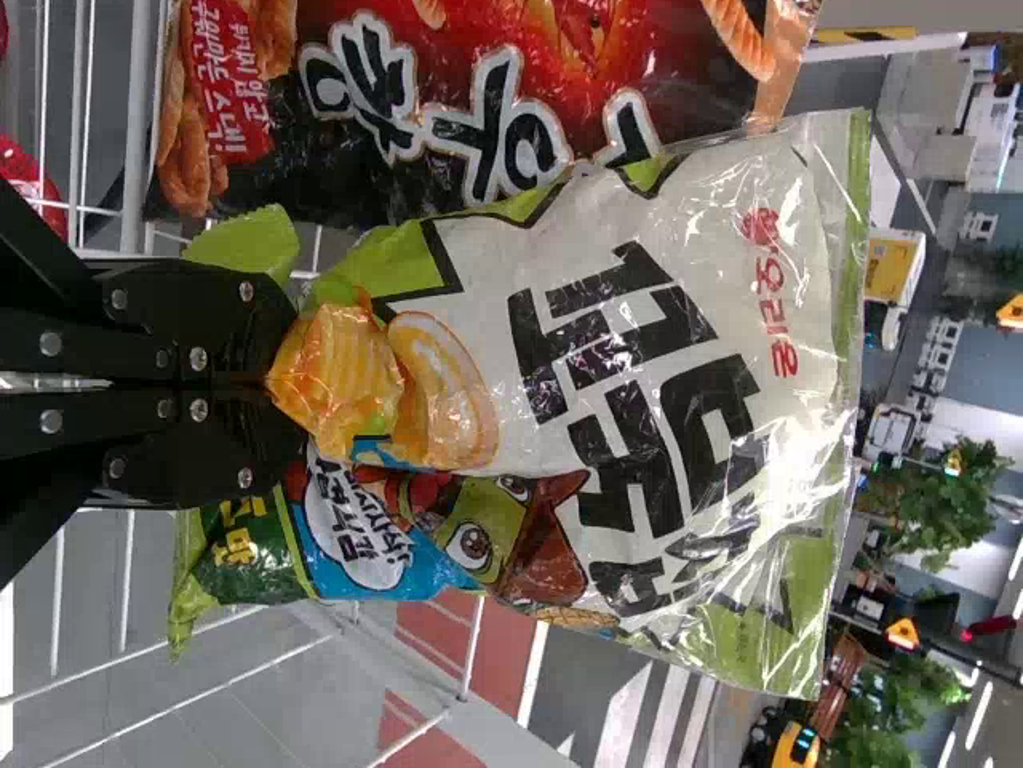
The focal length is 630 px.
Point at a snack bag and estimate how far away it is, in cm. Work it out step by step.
Position in the image: (363, 112)
Opposite edges: (162, 113), (780, 113)
Apparent size = 780 - 162 = 618 px
Actual size ≈ 20.0 cm
Depth = focal length × actual size / apparent size = 630 × 20.0 / 618 = 20.4 cm
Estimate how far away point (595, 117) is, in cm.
18.6
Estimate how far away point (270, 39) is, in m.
0.197
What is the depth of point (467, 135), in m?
0.192
